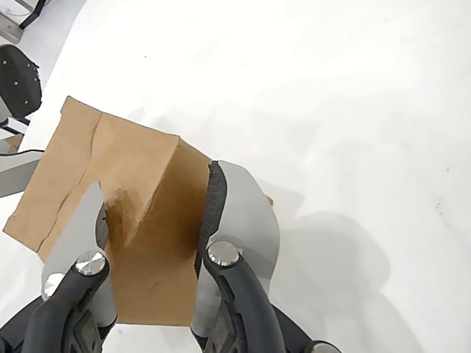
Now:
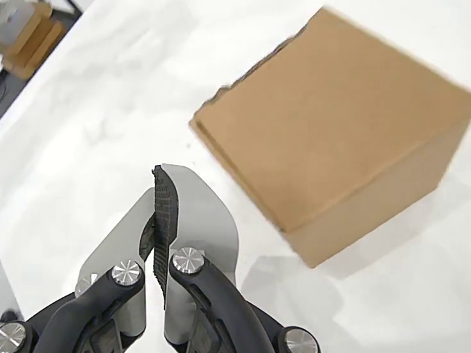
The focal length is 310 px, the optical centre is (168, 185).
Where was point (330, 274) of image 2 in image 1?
hidden
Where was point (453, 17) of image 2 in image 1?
[263, 37]
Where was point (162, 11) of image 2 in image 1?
hidden
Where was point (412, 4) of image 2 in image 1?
[232, 40]
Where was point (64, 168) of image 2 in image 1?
[15, 287]
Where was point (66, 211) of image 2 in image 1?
hidden
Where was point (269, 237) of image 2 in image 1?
hidden
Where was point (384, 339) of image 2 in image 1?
out of view
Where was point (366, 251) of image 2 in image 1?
hidden
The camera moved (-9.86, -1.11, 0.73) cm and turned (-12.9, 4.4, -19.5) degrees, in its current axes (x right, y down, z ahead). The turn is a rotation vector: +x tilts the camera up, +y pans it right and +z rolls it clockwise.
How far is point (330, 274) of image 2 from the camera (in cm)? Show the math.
Same point in image 1: hidden, so can't triangulate
Depth: about 16.9 cm
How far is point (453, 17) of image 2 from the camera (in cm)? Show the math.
Same point in image 1: (263, 37)
Lens distortion: too large to triangulate
Depth: about 18.3 cm
